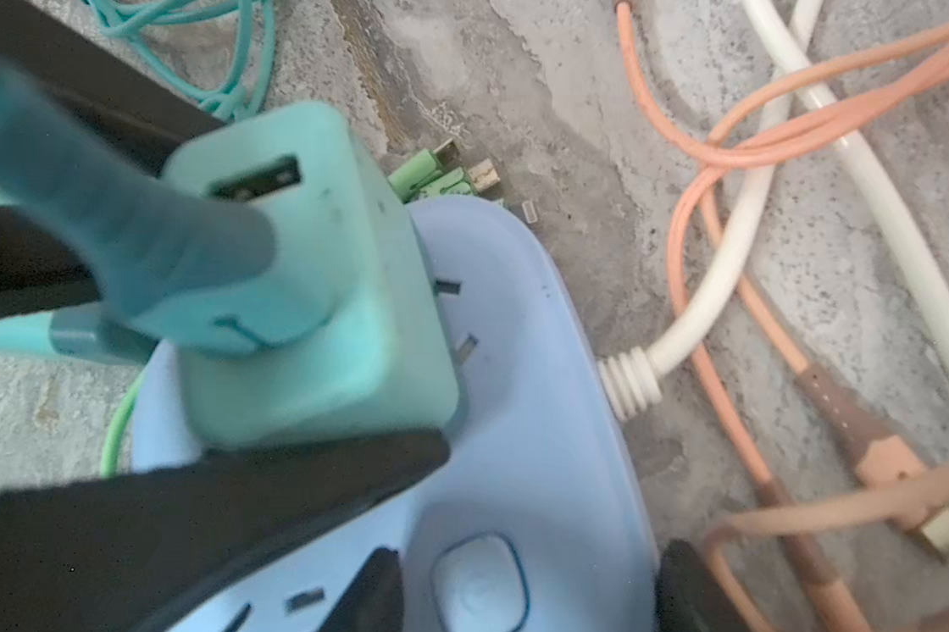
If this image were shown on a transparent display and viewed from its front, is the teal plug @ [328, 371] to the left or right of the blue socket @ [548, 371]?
Left
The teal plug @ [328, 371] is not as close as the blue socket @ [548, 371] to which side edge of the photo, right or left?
Right
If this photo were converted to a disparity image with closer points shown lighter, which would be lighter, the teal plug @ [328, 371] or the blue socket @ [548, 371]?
The teal plug
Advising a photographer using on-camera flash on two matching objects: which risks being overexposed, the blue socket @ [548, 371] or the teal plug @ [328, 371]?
The teal plug
